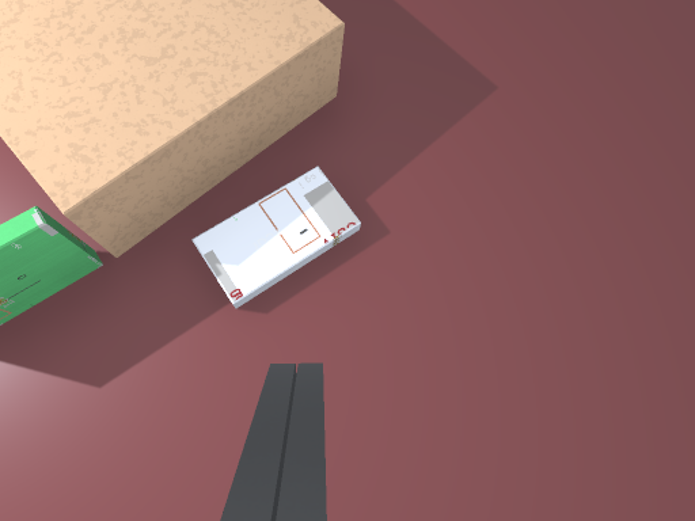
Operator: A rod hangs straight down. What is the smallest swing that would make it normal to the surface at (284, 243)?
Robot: 0 degrees.
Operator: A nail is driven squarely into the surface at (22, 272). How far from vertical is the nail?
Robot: 90 degrees.
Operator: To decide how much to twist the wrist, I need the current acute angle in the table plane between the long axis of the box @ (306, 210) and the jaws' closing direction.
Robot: 34 degrees.
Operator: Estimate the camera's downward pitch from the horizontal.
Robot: 71 degrees.
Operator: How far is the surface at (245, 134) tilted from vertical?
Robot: 0 degrees.
